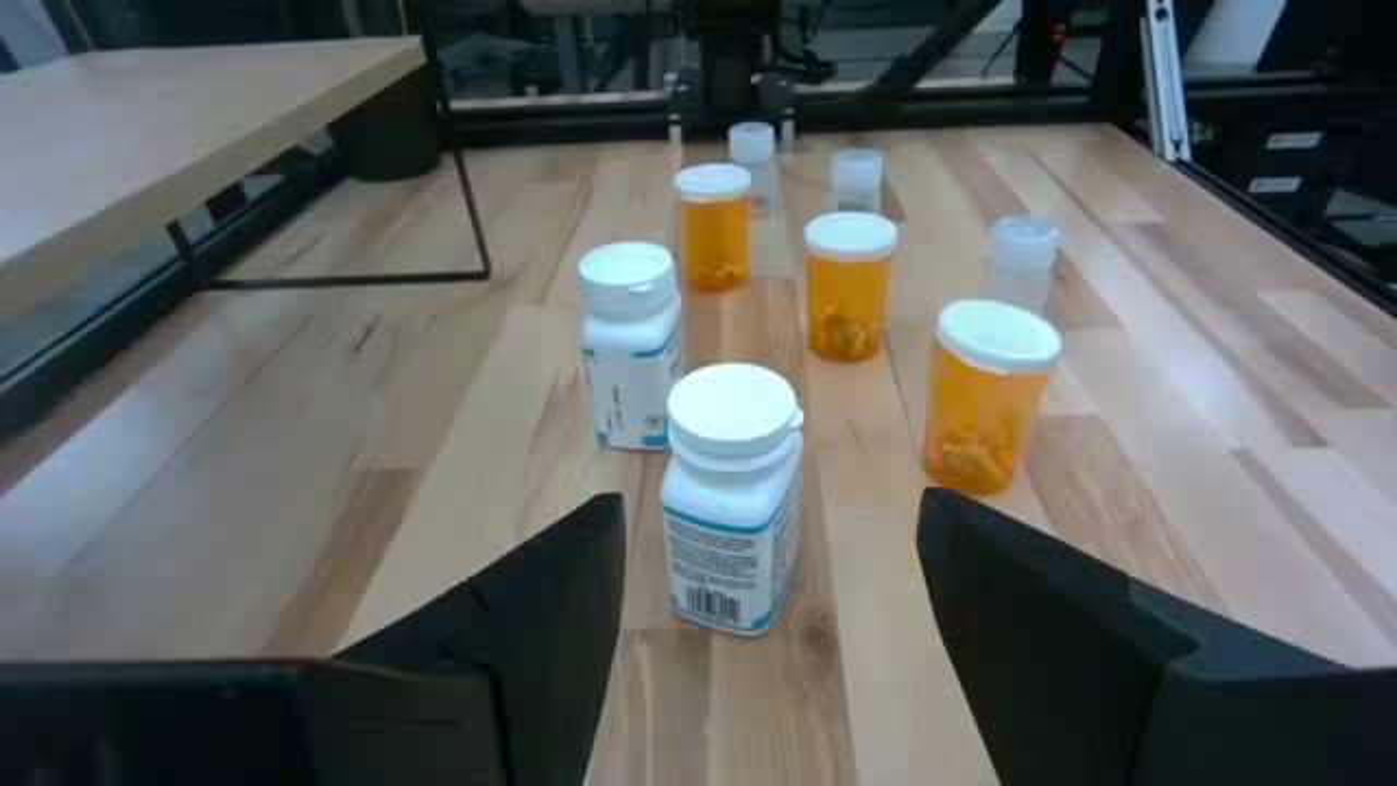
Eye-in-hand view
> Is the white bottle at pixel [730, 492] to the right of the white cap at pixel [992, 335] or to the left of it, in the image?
Left
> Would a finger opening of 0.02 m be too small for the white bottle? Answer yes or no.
Yes
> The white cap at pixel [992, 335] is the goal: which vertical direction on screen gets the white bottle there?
Up
